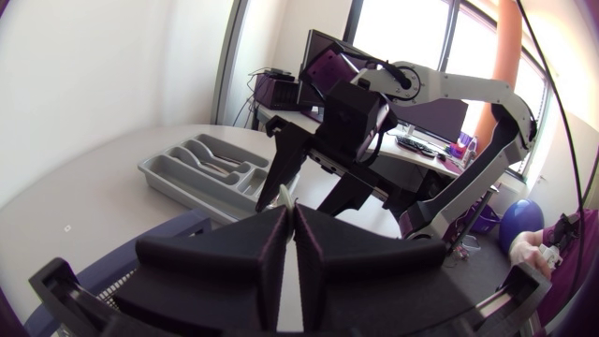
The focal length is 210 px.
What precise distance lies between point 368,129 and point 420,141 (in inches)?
72.43

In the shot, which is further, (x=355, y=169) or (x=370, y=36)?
(x=370, y=36)

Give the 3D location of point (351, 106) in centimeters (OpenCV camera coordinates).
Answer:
(5.0, -3.8, 16.8)

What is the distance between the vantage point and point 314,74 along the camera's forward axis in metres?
0.21

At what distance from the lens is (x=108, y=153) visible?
49.7cm

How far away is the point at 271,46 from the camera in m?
1.90

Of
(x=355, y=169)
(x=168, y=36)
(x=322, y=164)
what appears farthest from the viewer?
(x=168, y=36)

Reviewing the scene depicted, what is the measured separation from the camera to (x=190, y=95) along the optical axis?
1.00 meters

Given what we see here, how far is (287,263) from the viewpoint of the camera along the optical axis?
0.37 meters

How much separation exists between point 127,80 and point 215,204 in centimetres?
57.9

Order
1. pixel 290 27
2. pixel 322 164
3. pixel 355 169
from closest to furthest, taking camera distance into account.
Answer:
pixel 355 169, pixel 322 164, pixel 290 27

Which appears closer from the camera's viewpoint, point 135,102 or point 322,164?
point 322,164

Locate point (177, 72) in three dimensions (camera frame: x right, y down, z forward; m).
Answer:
(-0.527, -0.373, 0.837)

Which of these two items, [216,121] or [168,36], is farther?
[216,121]

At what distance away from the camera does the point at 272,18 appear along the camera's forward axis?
1657 mm

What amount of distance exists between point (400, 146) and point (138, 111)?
60.83 inches

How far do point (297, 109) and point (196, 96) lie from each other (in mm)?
687

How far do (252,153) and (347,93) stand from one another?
0.49 metres

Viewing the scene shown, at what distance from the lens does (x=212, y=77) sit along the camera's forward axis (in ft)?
3.75

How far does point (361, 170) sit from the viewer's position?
0.20 m

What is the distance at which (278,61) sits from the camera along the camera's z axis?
2056mm

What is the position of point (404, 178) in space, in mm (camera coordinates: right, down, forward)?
(1269, 285, 2115)

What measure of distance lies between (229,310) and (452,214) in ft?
1.23
